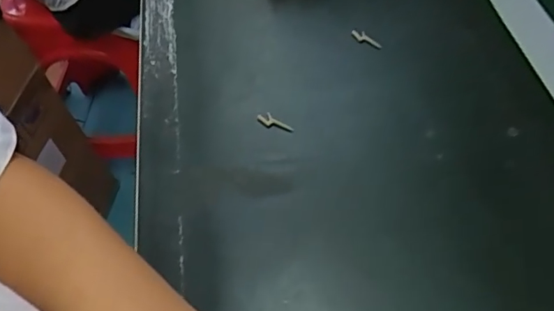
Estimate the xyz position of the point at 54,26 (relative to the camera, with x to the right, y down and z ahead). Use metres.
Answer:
(-0.431, -0.250, 0.893)

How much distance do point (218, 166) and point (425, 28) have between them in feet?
0.71

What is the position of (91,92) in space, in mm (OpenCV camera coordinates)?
(-553, -189, 1376)

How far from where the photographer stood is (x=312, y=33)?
40.2 cm

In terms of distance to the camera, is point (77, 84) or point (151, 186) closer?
point (151, 186)

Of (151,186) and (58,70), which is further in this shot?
(58,70)

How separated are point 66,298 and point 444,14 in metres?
0.36

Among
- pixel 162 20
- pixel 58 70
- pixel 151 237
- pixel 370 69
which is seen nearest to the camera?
pixel 151 237

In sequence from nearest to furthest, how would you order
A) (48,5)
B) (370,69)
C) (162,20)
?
1. (370,69)
2. (162,20)
3. (48,5)

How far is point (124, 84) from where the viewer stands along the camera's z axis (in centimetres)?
136.7

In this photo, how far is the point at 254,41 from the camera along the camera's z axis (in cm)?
40.1

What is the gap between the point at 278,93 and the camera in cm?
37.1

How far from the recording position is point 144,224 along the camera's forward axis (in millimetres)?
303

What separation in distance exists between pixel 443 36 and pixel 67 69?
1236mm

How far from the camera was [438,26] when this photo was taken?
1.285 ft

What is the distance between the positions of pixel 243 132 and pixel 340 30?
0.13 m

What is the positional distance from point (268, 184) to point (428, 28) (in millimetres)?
202

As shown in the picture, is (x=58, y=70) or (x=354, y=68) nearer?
(x=354, y=68)

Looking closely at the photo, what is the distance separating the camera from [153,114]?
0.35 m

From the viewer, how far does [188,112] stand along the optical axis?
1.183 feet

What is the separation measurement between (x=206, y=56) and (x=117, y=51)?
61.1 cm

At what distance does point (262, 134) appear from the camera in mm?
338

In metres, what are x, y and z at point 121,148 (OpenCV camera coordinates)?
(-0.366, -0.016, 1.086)
